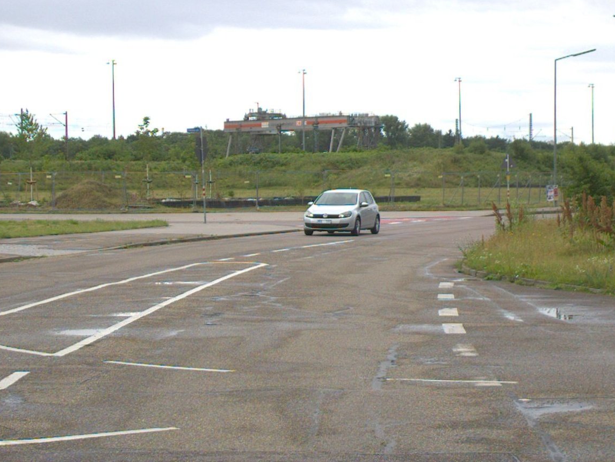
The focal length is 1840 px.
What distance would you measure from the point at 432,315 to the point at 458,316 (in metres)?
0.52

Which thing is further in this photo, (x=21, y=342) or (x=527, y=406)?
(x=21, y=342)

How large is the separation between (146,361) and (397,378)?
250cm

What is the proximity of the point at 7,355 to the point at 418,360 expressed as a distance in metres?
3.94

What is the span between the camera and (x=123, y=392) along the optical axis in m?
14.5

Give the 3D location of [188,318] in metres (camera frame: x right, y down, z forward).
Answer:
(-1.47, 1.06, 22.58)

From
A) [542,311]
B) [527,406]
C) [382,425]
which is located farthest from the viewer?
[542,311]

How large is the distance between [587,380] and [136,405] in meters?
4.15

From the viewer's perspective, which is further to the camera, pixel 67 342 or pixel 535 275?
pixel 535 275

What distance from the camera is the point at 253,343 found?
1928cm

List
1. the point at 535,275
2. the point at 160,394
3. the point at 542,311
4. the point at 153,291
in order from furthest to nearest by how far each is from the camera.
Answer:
the point at 535,275 → the point at 153,291 → the point at 542,311 → the point at 160,394

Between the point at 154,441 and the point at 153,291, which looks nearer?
the point at 154,441

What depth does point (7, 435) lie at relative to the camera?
1181cm

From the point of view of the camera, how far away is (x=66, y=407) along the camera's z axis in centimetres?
1335

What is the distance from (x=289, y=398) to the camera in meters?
14.1

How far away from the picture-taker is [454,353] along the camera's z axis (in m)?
18.3

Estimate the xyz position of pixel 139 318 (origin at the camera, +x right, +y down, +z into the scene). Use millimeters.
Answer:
(-2052, 1052, 22402)

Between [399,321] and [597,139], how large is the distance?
27559 mm

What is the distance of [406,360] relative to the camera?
1773 cm

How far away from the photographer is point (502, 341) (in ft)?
64.4

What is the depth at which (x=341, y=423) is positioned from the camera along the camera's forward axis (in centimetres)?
1262

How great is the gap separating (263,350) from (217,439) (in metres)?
6.70

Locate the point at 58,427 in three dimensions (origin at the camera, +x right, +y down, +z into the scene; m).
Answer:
(-1.67, 1.30, 12.29)
